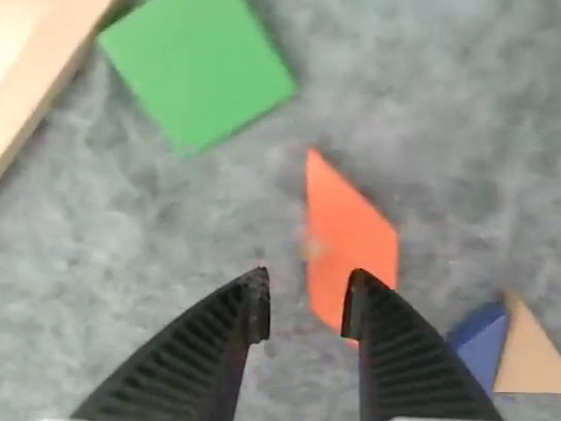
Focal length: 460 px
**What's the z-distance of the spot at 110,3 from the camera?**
Maybe 11.6 cm.

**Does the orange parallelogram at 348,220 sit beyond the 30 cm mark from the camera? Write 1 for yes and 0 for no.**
0

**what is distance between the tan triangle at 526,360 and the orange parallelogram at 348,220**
About 7.9 cm.

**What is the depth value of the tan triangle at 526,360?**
Estimated at 15.0 cm.

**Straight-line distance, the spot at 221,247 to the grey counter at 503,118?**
Roughly 9.2 cm in a straight line.

